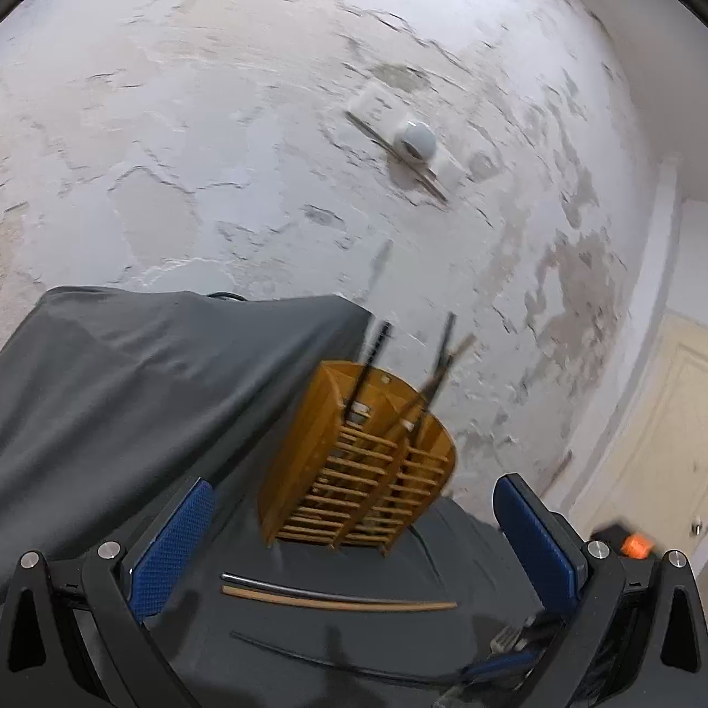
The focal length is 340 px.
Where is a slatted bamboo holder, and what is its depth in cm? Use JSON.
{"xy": [355, 482], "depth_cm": 26.8}
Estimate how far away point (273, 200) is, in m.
0.421
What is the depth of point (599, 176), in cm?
75.9
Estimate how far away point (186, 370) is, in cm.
20.8
